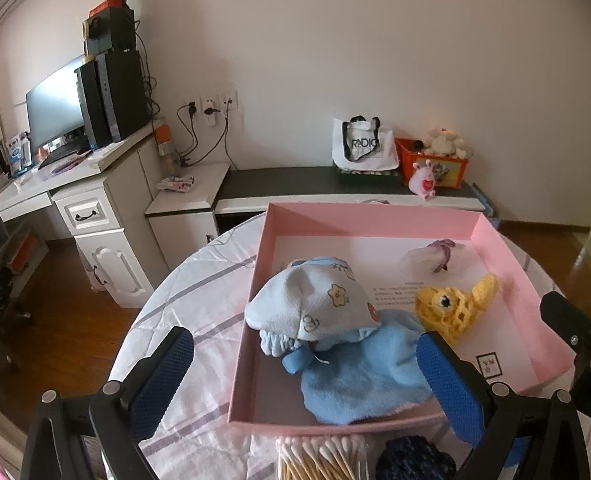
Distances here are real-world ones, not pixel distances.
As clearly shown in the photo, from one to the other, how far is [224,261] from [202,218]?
31.65 inches

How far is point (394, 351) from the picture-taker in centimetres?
18.5

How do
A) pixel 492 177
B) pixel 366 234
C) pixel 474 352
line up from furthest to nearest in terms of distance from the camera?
pixel 492 177, pixel 366 234, pixel 474 352

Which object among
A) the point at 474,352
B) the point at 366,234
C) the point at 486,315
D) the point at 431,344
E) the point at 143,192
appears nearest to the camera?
the point at 431,344

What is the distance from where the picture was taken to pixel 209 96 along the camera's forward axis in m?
1.127

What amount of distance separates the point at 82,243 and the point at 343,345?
48.36 inches

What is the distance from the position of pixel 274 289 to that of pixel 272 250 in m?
0.151

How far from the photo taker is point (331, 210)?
1.188 ft

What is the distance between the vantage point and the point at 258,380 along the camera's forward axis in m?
0.212

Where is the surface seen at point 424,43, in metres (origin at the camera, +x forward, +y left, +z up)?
(0.939, -0.602, 0.973)

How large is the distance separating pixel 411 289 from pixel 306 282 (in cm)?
16.7

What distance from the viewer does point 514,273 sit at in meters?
0.249

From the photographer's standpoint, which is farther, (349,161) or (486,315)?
(349,161)

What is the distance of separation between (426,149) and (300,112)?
2.143 feet

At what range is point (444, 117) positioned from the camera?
3.898 ft

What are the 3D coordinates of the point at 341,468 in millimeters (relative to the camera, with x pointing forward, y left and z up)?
(139, -31, -162)

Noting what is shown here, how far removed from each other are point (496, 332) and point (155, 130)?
1.421m

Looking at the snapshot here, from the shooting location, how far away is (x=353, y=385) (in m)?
0.175

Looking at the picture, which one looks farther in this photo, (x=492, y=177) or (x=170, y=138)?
(x=492, y=177)

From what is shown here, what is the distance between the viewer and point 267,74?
3.552 ft

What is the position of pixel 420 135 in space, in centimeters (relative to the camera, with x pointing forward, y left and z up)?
(126.9, -66.4, 57.2)

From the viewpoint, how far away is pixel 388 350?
18.8cm

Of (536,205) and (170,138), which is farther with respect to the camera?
(536,205)
